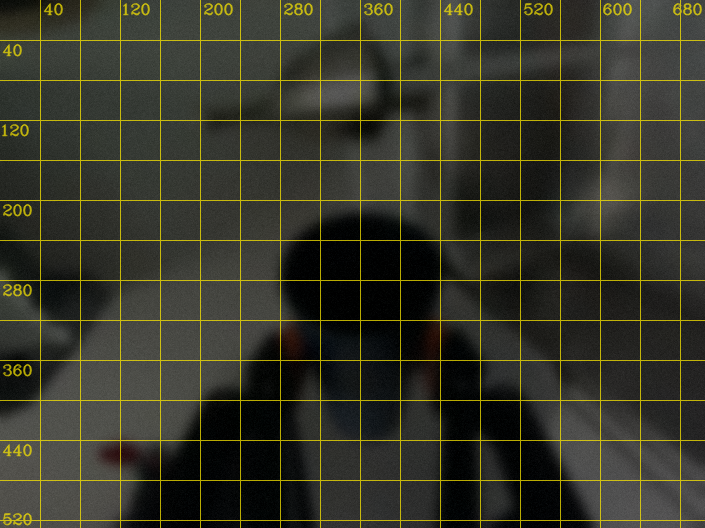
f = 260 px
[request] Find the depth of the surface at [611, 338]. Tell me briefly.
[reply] It's roughly 11.2in from the lens.
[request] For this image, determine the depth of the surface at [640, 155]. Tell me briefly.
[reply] Somewhere near 12.5in.
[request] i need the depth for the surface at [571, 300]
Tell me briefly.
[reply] It's roughly 13.0in from the lens.
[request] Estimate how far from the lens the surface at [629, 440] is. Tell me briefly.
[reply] Close to 9.2in.
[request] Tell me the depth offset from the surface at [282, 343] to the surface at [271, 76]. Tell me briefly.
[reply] It's 8.5in deeper.
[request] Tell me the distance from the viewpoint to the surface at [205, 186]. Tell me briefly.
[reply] Roughly 15.5in.
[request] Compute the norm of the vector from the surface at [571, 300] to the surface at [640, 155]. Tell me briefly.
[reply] approx 7.9in
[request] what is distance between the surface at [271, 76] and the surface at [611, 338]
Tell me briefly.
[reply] It comes to 20.9in.
